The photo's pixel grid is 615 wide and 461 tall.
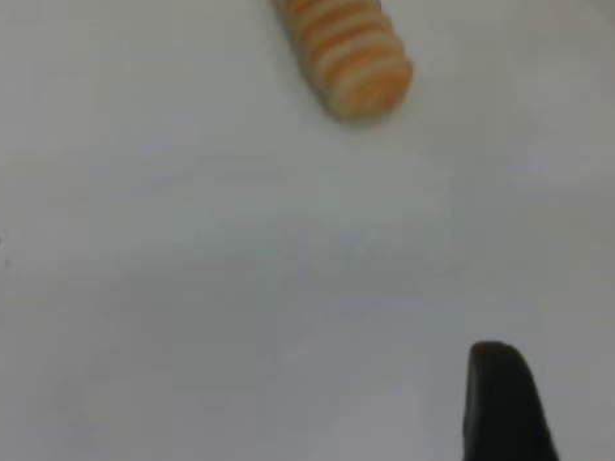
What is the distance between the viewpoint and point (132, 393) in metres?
0.437

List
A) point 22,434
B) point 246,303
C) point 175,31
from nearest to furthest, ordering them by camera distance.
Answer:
point 22,434 → point 246,303 → point 175,31

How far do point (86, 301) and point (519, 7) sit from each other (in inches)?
14.29

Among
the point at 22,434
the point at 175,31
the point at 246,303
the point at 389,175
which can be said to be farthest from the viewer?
the point at 175,31

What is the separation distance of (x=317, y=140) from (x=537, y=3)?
0.669 ft

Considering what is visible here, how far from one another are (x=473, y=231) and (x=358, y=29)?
0.148 m

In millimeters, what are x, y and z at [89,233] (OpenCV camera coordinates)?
(-128, 1, 479)

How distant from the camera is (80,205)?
0.487m

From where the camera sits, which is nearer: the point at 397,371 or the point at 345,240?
the point at 397,371

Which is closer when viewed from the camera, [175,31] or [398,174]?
[398,174]

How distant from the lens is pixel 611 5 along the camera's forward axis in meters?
0.580

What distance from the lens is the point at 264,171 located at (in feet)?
1.653

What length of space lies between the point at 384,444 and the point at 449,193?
163mm

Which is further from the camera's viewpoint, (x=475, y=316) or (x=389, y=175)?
(x=389, y=175)

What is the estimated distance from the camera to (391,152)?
515mm

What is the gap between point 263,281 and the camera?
470 mm

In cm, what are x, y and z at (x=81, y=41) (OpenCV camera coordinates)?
(-15.0, -12.7, 54.3)

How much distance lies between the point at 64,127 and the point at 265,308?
0.576 feet

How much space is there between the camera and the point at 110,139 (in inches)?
20.07

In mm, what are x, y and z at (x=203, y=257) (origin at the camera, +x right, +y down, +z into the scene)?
(-61, 16, 475)

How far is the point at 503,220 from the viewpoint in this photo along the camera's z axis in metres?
0.496

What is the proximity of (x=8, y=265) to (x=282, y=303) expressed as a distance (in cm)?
15.7

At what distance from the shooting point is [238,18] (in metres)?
0.559
